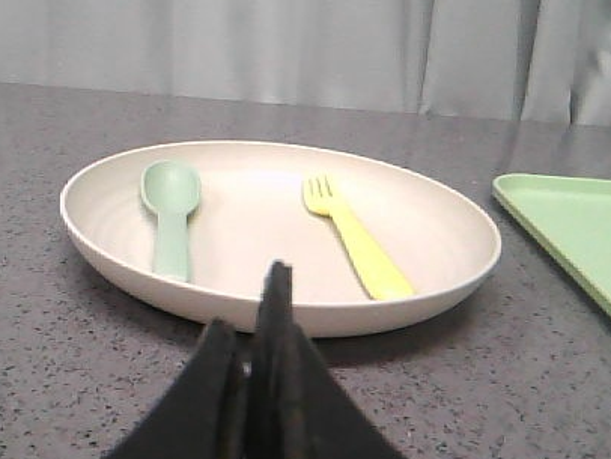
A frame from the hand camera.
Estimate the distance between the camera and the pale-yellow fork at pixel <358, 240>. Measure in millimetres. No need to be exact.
398 millimetres
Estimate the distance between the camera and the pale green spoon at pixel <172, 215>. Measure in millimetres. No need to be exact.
400 millimetres
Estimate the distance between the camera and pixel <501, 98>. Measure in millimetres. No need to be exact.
791 millimetres
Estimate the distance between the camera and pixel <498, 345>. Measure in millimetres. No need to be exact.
339 millimetres
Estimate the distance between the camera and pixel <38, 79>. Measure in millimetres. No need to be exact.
722 millimetres
